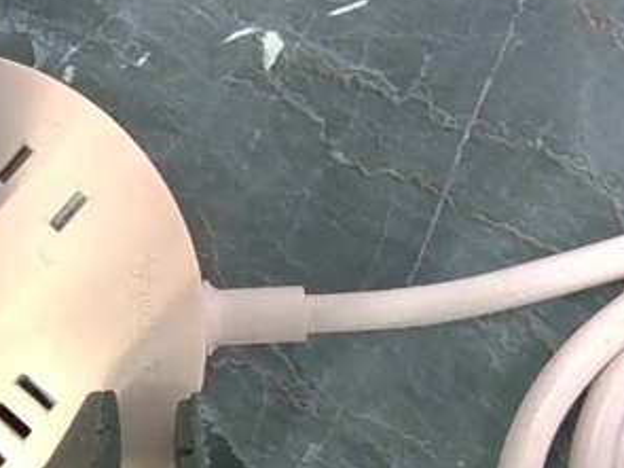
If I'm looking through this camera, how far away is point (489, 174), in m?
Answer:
0.187
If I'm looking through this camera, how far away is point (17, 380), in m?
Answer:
0.148
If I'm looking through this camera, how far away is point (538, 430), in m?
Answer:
0.166
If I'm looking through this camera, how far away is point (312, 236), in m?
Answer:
0.184
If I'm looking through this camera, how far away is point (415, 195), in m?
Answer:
0.186
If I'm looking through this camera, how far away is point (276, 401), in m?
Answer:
0.178
